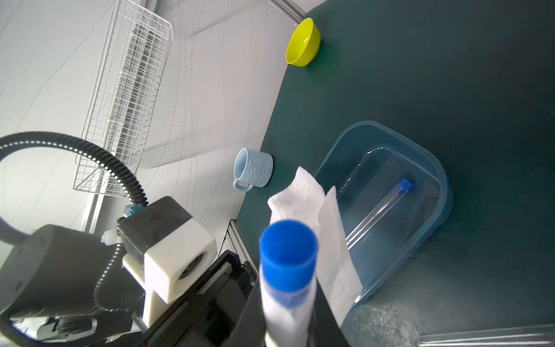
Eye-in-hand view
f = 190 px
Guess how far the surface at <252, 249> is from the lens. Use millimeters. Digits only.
557
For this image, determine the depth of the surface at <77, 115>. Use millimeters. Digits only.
465
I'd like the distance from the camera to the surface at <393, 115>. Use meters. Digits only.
0.313
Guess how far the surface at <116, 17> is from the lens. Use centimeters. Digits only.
45.4
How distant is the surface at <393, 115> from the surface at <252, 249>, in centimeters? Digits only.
46.4
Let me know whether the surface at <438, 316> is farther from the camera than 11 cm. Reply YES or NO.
YES.
